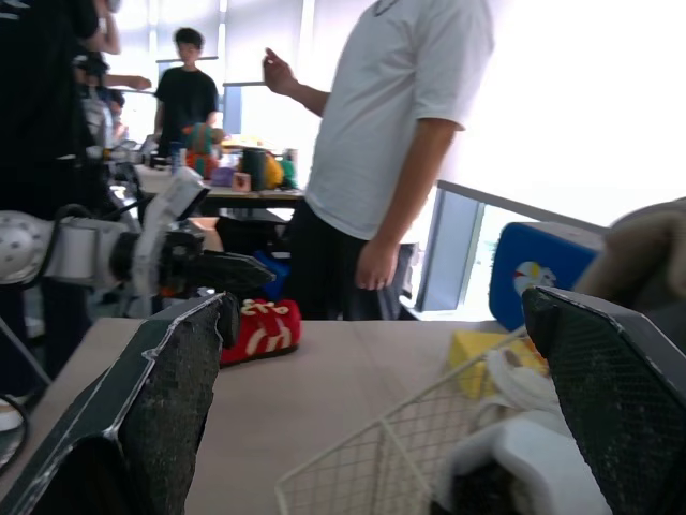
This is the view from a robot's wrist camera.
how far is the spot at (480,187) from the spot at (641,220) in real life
49.1 in
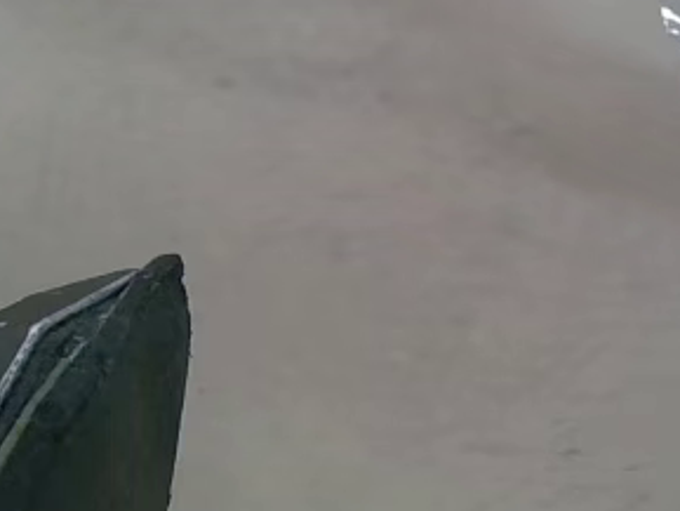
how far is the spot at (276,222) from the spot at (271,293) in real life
0.9 in
